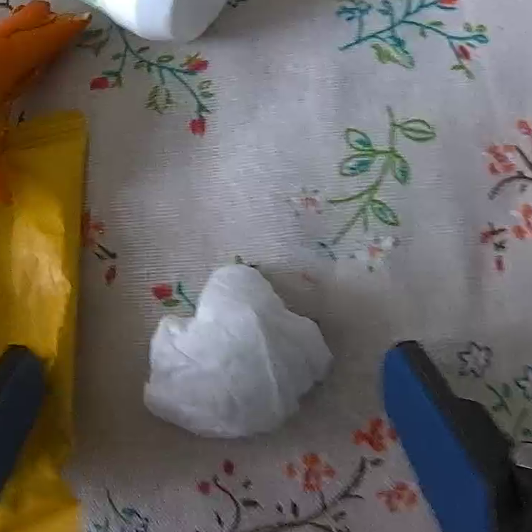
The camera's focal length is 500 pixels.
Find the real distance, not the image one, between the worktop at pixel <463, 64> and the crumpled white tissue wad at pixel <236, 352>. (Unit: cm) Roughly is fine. 9
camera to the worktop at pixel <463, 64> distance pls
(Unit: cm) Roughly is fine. 12
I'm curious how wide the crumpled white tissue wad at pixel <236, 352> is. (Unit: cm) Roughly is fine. 3
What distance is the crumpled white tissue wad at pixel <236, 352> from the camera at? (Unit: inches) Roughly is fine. 4
